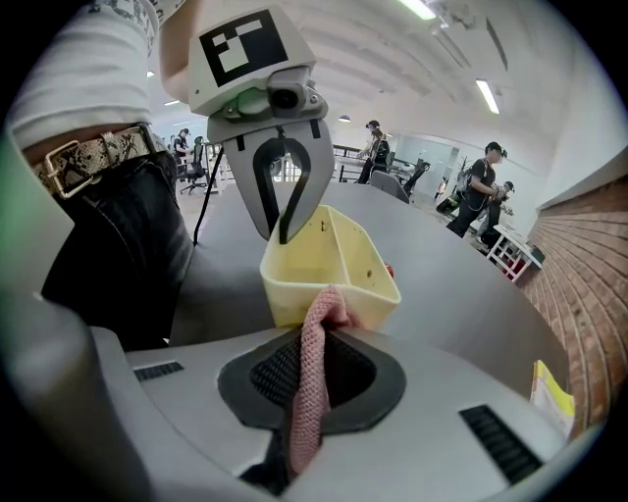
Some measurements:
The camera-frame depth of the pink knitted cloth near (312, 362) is 0.077 m.
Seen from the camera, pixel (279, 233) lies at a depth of 0.132 m.
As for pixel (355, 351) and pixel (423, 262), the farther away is pixel (423, 262).
